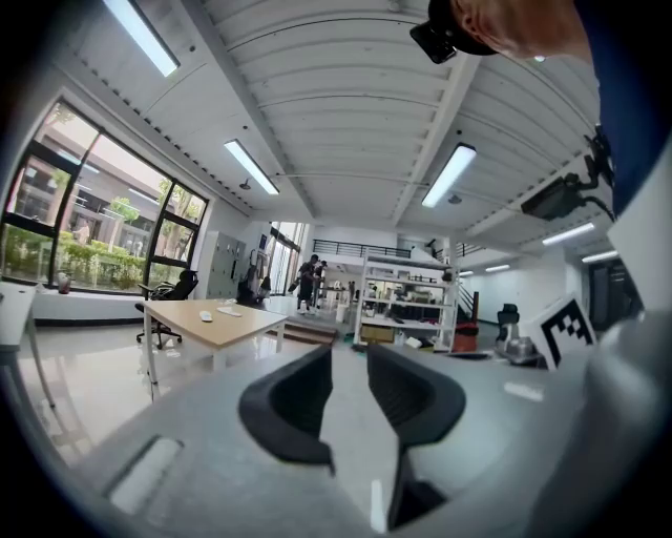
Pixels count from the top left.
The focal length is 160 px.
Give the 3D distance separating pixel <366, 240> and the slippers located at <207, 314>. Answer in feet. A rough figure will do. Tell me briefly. Straight-line distance, pixel <366, 240> to the slippers located at <207, 314>: 15 feet.
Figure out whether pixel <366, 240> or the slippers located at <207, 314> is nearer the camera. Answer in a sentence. Of the slippers located at <207, 314> and pixel <366, 240>, the one in front from the camera's view is the slippers located at <207, 314>.
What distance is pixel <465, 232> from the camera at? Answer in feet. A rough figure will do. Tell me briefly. Measured from the camera, pixel <465, 232> is 10 feet away.
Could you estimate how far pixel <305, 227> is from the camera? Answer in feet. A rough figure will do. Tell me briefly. The distance between the lens and pixel <305, 227> is 17 feet.
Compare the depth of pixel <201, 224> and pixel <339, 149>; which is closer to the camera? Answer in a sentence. Of pixel <201, 224> and pixel <339, 149>, the lower depth value goes to pixel <339, 149>.
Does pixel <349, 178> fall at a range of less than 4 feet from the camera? no
